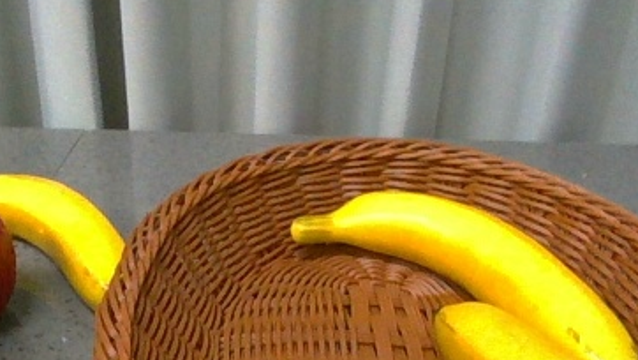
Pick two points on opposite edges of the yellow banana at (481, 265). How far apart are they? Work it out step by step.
Actual span ~ 16.0 cm
Opposite edges: (343, 205), (624, 328)
Span in pixels = sqrt((624 - 343)**2 + (328 - 205)**2) = 307 px
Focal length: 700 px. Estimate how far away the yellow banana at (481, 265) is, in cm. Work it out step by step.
Depth = focal length * actual span / span in pixels = 700 * 16.0 / 307 = 36.5 cm
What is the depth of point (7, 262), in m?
0.374
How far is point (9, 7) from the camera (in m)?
0.633
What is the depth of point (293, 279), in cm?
40.3
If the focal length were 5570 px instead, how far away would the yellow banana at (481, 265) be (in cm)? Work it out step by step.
Depth = focal length * actual span / span in pixels = 5570 * 16.0 / 307 = 290.3 cm
